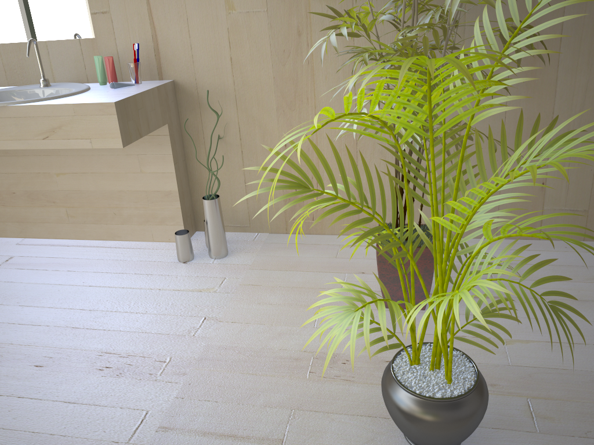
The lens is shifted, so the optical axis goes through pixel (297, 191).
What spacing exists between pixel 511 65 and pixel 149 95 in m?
1.49

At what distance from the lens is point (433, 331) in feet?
5.70

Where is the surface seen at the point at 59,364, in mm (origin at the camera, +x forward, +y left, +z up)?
(1709, 791, -575)

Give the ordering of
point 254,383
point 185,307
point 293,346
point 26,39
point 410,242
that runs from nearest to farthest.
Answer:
point 410,242
point 254,383
point 293,346
point 185,307
point 26,39

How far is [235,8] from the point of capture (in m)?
2.21

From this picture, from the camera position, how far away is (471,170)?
1212 millimetres

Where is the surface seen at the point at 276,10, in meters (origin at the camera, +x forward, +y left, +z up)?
(2.18, 0.08, 0.77)

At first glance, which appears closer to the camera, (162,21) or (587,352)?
(587,352)

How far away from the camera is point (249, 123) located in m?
2.38

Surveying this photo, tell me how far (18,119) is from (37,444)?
121 cm

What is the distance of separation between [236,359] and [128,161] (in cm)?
119

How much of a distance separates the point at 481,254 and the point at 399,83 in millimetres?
668

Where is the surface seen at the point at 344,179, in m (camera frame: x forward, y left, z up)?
(1.08, -0.10, 0.03)

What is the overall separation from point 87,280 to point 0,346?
0.46m

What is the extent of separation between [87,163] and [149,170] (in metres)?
0.32

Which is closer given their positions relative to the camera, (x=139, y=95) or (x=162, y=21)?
(x=139, y=95)

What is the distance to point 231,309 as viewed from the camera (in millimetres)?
1946

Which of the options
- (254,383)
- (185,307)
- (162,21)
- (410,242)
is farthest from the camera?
(162,21)

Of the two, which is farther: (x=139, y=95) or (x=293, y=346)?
(x=139, y=95)

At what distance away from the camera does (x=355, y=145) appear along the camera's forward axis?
232 cm

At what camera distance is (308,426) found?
1.39 metres

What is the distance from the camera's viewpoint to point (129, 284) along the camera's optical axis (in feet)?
7.16

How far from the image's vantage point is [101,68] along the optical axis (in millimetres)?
2344
